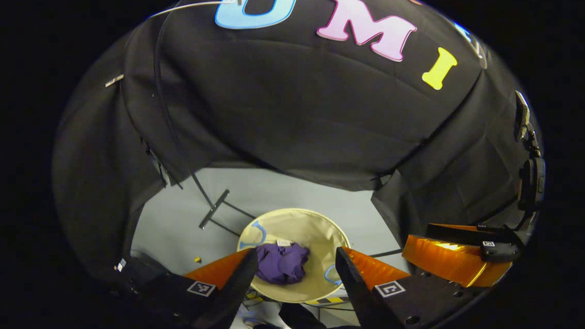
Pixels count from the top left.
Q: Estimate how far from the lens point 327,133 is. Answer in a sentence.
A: The distance from the camera to point 327,133 is 77.3 centimeters.
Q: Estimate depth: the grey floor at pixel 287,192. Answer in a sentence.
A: Seen from the camera, the grey floor at pixel 287,192 lies at a depth of 99.1 centimeters.
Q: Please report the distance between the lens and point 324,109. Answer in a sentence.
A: The camera is separated from point 324,109 by 66.6 centimeters.
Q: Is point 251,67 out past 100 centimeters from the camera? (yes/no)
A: No.
